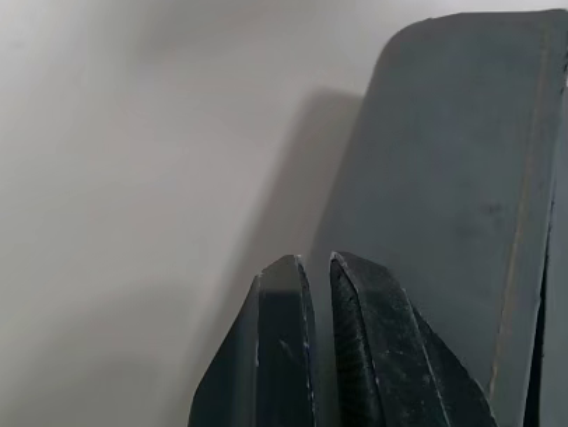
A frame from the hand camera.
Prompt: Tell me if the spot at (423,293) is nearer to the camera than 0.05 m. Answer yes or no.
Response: no

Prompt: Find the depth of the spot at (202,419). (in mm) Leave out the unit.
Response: 63

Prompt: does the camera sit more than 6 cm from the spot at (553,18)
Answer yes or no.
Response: yes

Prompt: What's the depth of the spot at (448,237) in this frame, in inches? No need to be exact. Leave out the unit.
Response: 4

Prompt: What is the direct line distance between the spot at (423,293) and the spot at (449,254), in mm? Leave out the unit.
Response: 9

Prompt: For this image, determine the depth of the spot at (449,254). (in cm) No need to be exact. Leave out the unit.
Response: 10

